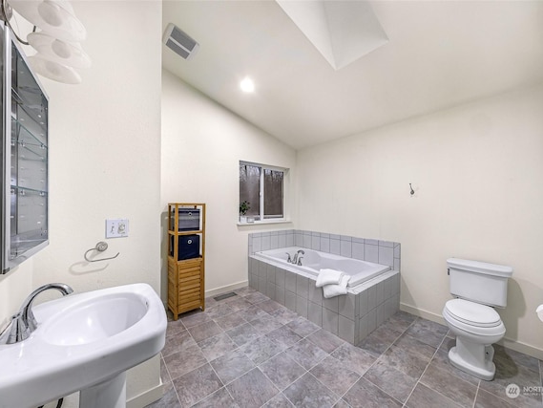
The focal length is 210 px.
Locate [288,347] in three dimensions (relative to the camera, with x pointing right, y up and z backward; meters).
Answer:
(0.15, -1.28, -1.91)

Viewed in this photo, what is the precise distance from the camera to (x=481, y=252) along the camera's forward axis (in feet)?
6.70

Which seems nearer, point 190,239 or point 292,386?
point 292,386

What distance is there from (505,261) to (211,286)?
3.13m

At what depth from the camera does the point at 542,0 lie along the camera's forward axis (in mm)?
1330

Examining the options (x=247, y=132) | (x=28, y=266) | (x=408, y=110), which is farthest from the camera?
(x=247, y=132)

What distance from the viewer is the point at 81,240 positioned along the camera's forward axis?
1.20 m

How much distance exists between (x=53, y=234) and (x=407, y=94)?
3.03 metres

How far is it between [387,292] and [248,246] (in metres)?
1.92

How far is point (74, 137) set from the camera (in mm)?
1182

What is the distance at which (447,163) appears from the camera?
2258 mm

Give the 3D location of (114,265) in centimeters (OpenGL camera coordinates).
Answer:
(-95, -37, -130)

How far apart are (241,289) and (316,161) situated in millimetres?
2354

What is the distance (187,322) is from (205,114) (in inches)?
100

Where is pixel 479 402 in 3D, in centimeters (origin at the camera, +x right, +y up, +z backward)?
(135, -129, -140)

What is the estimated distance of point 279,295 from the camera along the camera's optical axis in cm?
275

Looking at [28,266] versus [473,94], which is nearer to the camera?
[28,266]

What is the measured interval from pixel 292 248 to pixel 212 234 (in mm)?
1404

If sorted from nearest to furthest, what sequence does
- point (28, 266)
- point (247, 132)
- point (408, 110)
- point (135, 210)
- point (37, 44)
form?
point (37, 44)
point (28, 266)
point (135, 210)
point (408, 110)
point (247, 132)

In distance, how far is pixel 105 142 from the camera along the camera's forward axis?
1274 mm

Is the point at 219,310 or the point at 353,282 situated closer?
the point at 353,282

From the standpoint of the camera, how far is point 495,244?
198cm

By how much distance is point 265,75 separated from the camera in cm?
235
